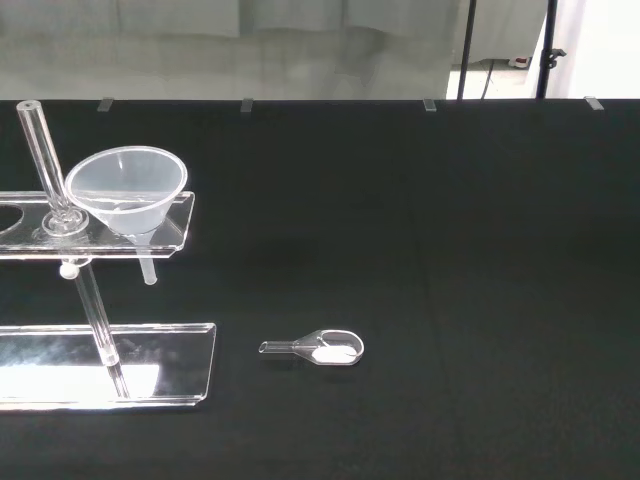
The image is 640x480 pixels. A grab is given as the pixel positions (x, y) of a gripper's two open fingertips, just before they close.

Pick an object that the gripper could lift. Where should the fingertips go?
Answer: [[286, 339], [373, 350]]

